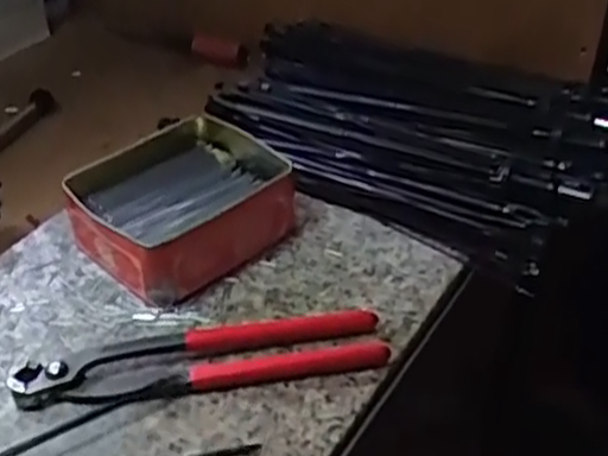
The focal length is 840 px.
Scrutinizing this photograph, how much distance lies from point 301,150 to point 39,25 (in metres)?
0.369

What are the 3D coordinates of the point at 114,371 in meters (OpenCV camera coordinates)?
(-0.104, 0.079, 0.459)

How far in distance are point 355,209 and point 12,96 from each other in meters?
0.401

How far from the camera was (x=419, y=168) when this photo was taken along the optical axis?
1.822 feet

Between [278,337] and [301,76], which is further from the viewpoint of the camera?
[301,76]

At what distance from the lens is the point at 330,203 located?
1.889 ft

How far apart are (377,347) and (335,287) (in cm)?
5.5

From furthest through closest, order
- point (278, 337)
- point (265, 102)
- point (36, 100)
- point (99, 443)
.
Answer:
point (36, 100) > point (265, 102) > point (278, 337) > point (99, 443)

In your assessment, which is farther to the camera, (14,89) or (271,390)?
(14,89)

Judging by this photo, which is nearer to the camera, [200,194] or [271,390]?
[271,390]

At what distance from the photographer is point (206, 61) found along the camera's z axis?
2.575 ft

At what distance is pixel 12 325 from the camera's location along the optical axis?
0.488 metres

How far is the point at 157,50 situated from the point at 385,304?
393mm

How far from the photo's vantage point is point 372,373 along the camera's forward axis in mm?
453

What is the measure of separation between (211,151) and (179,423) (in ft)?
0.706

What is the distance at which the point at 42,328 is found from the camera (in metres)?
0.485

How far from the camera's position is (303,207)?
577mm

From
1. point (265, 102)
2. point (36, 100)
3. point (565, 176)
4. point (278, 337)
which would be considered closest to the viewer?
point (278, 337)

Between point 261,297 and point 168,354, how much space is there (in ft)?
0.234

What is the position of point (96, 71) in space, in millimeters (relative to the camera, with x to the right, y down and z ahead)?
(-192, -145, 773)

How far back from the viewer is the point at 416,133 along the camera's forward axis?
0.586 m

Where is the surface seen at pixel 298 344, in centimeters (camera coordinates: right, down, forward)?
(-0.3, 6.5, 47.0)

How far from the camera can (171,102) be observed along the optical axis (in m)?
0.733
